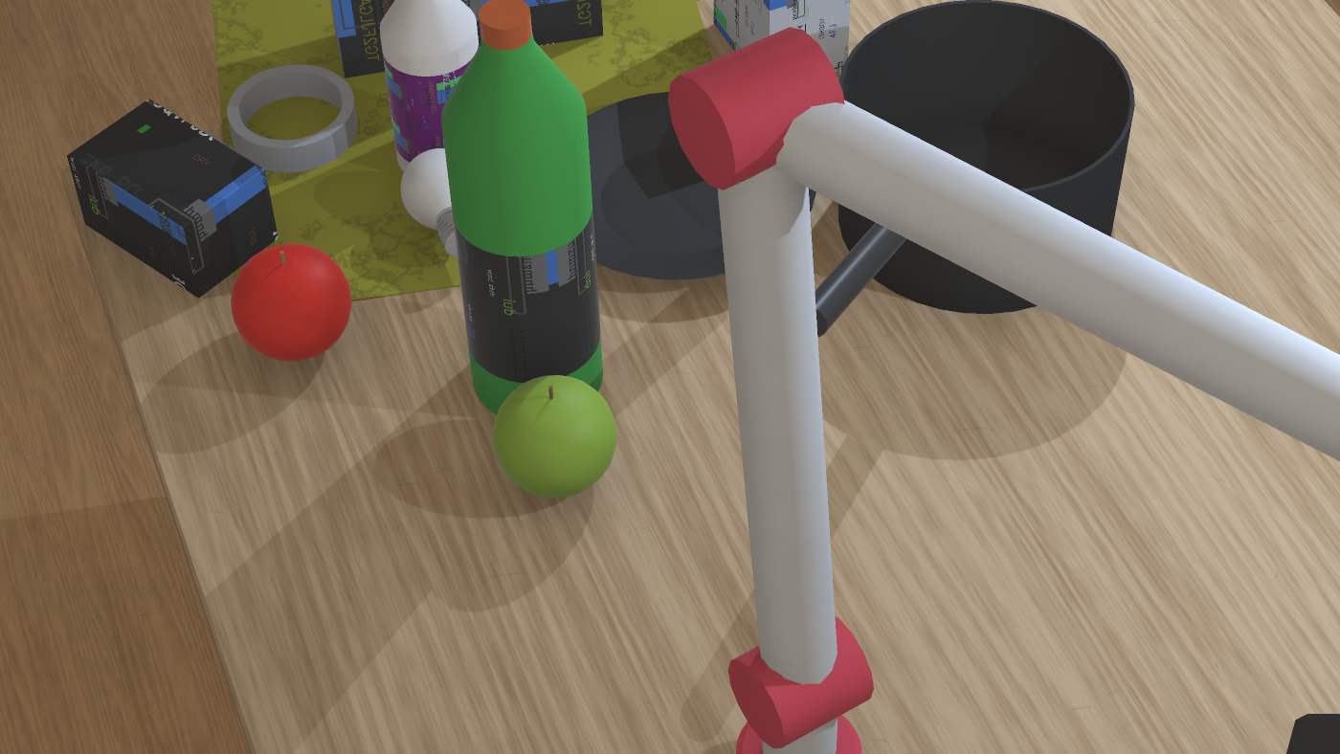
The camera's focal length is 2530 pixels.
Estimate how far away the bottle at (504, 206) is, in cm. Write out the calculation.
Real span ≈ 8.5 cm
Endpoints: (453, 212), (590, 196)
Apparent span = √((590 − 453)² + (212 − 196)²) = 138 px
Depth = focal length × real span ÷ apparent span = 2530 × 8.5 ÷ 138 = 155.8 cm
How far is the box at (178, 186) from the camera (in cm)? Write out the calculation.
Real span ≈ 9.9 cm
Endpoints: (134, 255), (211, 137)
Apparent span = √((211 − 134)² + (255 − 137)²) = 141 px
Depth = focal length × real span ÷ apparent span = 2530 × 9.9 ÷ 141 = 177.6 cm
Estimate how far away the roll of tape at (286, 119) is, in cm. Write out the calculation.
Real span ≈ 9.1 cm
Endpoints: (231, 130), (354, 106)
Apparent span = √((354 − 231)² + (130 − 106)²) = 125 px
Depth = focal length × real span ÷ apparent span = 2530 × 9.1 ÷ 125 = 184.2 cm
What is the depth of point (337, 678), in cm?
153.4
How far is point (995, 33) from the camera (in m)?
1.795
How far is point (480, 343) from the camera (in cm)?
163.5
